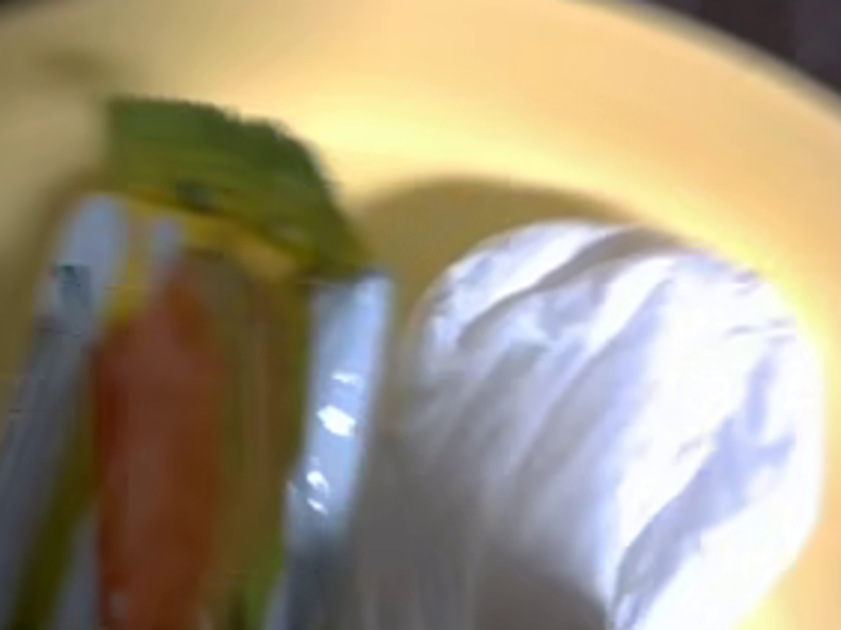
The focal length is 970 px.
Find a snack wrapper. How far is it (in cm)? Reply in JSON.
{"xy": [156, 532], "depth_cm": 8.3}
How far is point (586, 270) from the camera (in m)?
0.10
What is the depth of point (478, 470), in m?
0.09
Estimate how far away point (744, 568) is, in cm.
10.1
